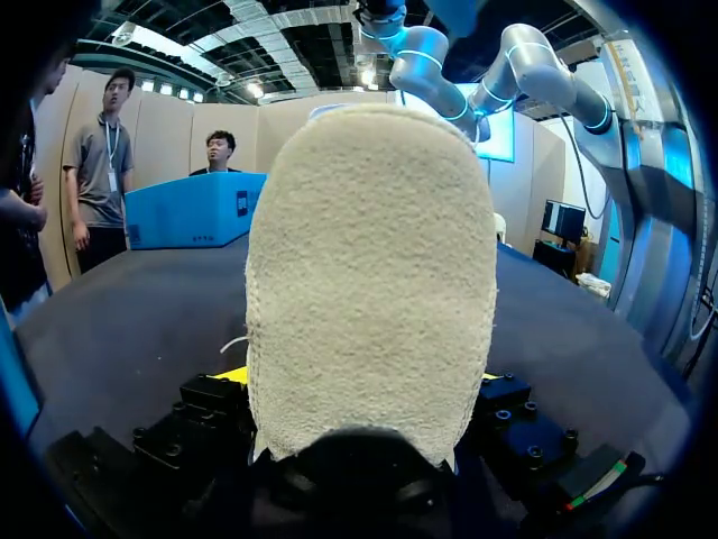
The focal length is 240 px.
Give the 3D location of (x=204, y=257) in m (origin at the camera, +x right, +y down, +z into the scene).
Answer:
(-0.251, -0.029, 0.336)

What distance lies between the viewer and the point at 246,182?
0.465m

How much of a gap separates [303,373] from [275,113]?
289.9 cm

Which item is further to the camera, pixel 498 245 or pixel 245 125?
pixel 245 125

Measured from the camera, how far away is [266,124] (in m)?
2.166

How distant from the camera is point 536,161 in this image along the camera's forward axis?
1760mm

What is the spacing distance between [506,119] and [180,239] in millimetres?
1997

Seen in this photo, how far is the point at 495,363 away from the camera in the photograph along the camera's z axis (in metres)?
0.144

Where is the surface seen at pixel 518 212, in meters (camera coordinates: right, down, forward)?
(1.689, -0.649, 1.987)

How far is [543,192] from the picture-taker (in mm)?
1880

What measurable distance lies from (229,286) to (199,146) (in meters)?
2.548

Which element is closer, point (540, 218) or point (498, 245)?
point (498, 245)

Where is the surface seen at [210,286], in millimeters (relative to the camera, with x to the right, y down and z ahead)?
(-170, 14, 239)

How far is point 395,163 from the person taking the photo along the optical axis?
0.049 metres

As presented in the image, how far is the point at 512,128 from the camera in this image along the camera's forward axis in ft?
3.951

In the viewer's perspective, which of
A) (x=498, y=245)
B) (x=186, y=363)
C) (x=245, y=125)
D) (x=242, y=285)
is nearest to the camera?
(x=186, y=363)

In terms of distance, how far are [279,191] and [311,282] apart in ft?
0.075

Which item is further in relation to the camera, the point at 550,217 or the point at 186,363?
the point at 550,217

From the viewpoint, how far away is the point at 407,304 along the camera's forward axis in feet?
0.167

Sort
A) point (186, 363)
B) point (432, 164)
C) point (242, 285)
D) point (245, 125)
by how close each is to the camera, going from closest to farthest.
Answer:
1. point (432, 164)
2. point (186, 363)
3. point (242, 285)
4. point (245, 125)

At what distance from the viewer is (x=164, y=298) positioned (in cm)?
20.3

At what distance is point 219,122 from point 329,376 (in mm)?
2858

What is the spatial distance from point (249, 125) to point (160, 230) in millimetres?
2518
